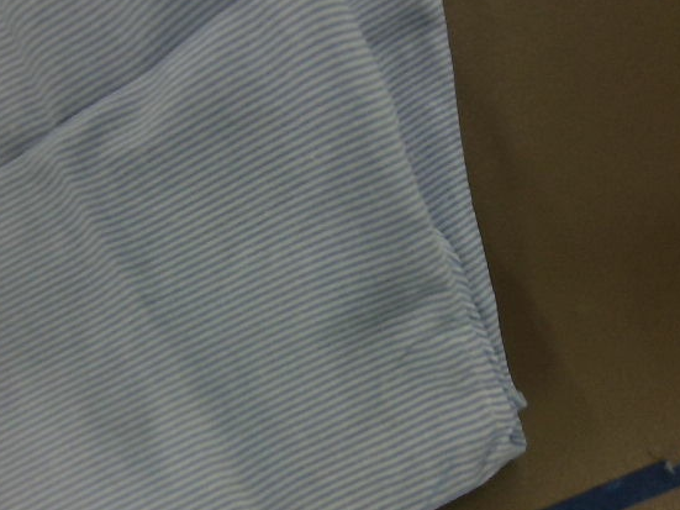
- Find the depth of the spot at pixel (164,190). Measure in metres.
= 0.18
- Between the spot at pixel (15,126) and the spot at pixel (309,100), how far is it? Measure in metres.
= 0.10
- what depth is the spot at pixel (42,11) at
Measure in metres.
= 0.18
